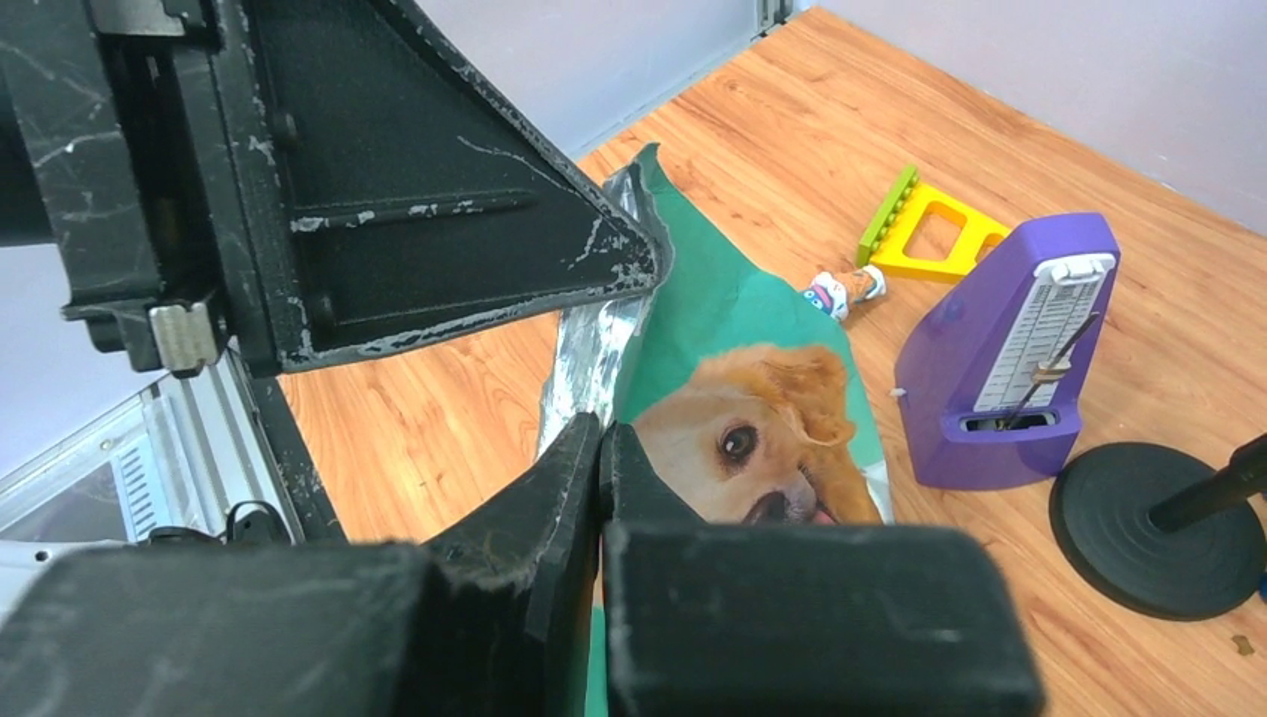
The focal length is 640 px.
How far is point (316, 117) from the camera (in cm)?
10.6
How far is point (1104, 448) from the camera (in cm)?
42.1
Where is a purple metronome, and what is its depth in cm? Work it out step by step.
Location: (1000, 344)
Edges: (916, 327), (1086, 367)
Size in pixels = sqrt((1086 - 916)^2 + (367 - 327)^2) = 175 px
True size ≈ 10.1 cm
Depth = focal length * true size / size in pixels = 640 * 10.1 / 175 = 36.9 cm
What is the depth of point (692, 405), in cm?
17.5
